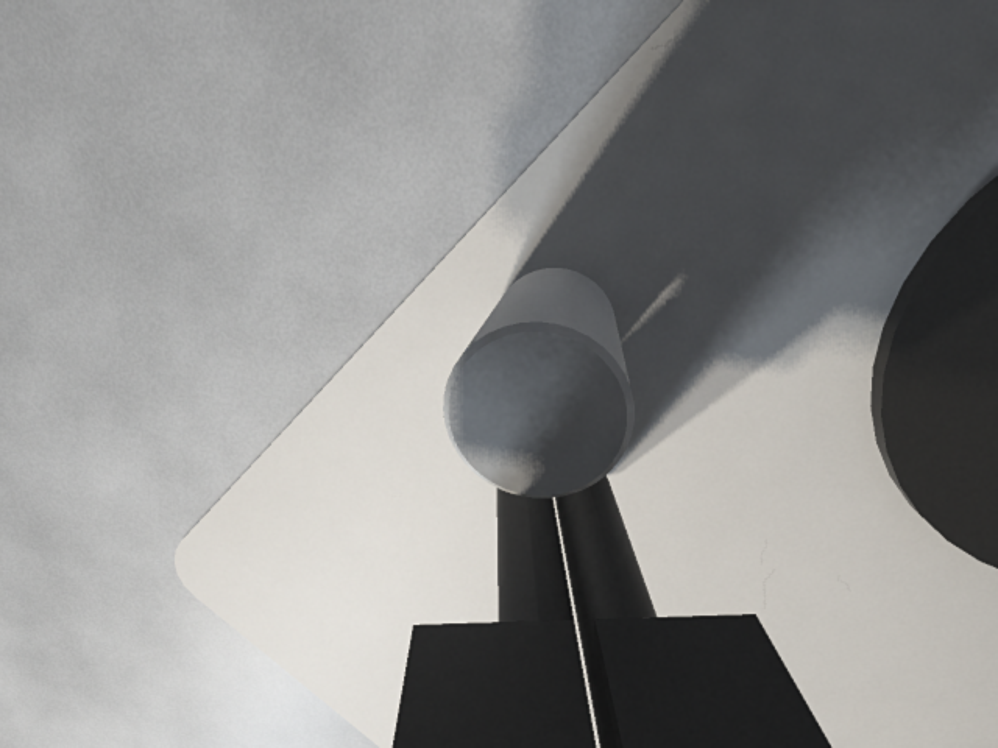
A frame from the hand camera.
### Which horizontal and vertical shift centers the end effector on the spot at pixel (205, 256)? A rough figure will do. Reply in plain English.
The in-plane displacement between the gripper axis and the spot at pixel (205, 256) amounts to 73 millimeters left and 44 millimeters up.

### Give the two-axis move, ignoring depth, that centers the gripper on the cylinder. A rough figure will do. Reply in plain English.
Depth aside, aligning with the cylinder needs a move of 6 millimeters left and 37 millimeters up.

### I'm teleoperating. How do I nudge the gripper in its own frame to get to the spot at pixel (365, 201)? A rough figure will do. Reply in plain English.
In the end effector's own frame, reaching the spot at pixel (365, 201) takes a move of 37 millimeters left, 55 millimeters up and 17 millimeters forward.

